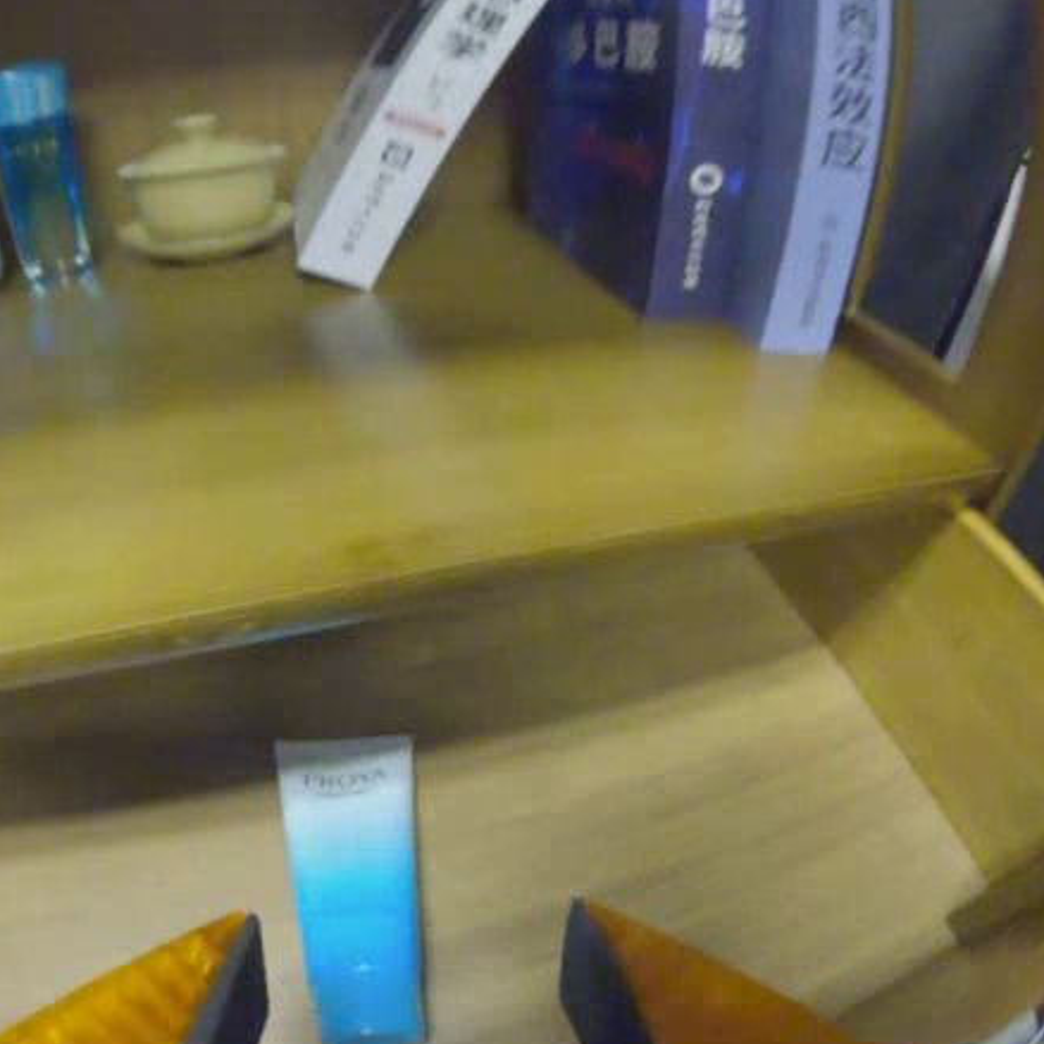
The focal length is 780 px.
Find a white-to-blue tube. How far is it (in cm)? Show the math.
Pixel: (351, 802)
Endpoints: (297, 898), (416, 891)
Span in pixels = √((416 - 297)² + (898 - 891)²) = 119 px
Actual span ≈ 3.6 cm
Distance from the camera = focal length × actual span / span in pixels = 780 × 3.6 / 119 = 23.6 cm
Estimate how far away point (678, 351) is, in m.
0.260
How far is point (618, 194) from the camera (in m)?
0.266
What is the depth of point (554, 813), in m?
0.261
